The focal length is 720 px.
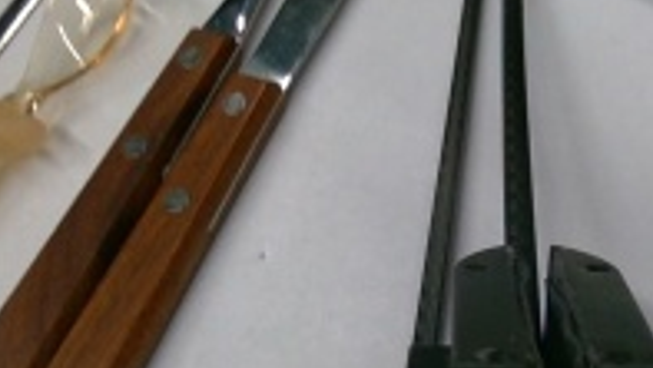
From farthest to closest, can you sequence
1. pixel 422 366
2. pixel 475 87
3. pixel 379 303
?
pixel 475 87, pixel 379 303, pixel 422 366

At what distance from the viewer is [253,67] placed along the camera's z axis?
0.603ft

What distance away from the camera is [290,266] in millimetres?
159

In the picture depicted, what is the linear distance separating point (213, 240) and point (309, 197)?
0.023 m

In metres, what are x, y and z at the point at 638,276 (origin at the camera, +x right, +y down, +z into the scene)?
(0.063, 0.019, 0.138)

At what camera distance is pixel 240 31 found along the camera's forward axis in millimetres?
194

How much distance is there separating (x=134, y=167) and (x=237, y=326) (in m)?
0.044

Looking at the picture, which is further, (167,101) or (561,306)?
(167,101)

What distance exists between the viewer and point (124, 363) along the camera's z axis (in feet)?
0.490

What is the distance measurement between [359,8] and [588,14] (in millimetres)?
59

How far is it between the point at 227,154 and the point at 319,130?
0.89 inches

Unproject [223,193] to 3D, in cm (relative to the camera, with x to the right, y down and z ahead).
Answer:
(-2.2, 0.3, 16.6)

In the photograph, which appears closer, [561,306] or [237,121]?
[561,306]

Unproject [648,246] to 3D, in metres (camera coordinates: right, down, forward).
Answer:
(0.066, 0.013, 0.140)

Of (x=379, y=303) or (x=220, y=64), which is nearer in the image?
(x=379, y=303)

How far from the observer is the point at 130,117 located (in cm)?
18.1

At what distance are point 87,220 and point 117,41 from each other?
61mm

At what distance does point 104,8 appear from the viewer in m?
0.210

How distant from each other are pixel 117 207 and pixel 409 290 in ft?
0.218

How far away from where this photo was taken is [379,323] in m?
0.146

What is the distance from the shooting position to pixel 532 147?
160mm

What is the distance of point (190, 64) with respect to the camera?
0.186m

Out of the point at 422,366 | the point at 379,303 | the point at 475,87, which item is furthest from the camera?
the point at 475,87
